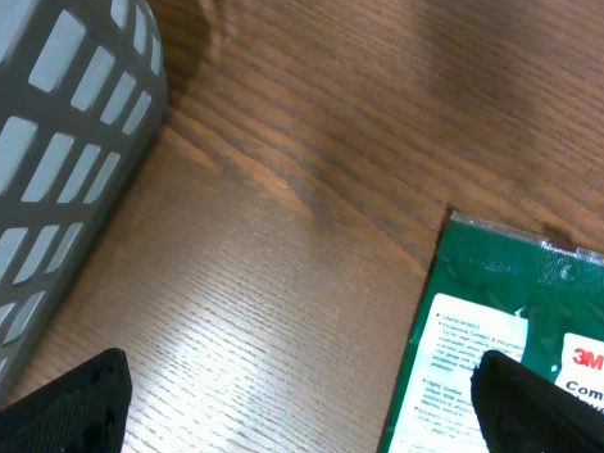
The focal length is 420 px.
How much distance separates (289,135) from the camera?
236 mm

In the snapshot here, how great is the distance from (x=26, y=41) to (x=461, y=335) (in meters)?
0.219

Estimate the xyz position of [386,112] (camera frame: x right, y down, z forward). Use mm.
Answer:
(47, -64, 234)

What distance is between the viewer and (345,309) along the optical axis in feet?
0.760

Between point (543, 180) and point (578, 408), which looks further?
point (543, 180)

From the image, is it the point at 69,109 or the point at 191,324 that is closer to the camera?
the point at 69,109

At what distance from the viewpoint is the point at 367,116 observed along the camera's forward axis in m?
0.234

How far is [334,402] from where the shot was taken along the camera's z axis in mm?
231

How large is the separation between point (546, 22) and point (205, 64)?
19.4 centimetres

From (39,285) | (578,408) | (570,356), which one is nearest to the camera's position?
(578,408)

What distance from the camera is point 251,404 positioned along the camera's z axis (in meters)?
0.232

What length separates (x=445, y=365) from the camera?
0.219 m

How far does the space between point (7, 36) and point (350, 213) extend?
0.170 meters

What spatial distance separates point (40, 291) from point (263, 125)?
13.9 centimetres

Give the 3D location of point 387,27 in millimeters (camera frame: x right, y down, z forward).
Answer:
(49, -113, 235)

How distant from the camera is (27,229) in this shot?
5.80 inches

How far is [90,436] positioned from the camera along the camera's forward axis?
0.268 ft

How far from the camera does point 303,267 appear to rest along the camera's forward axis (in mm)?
233

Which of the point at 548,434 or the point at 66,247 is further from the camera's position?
the point at 66,247

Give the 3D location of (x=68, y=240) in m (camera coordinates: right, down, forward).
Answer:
(-0.105, 0.006, 0.185)

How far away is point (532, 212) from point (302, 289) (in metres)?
0.134

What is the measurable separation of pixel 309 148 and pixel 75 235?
0.417ft

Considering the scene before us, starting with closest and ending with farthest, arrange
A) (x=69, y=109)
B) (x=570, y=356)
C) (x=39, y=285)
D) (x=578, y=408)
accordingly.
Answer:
(x=578, y=408), (x=69, y=109), (x=39, y=285), (x=570, y=356)
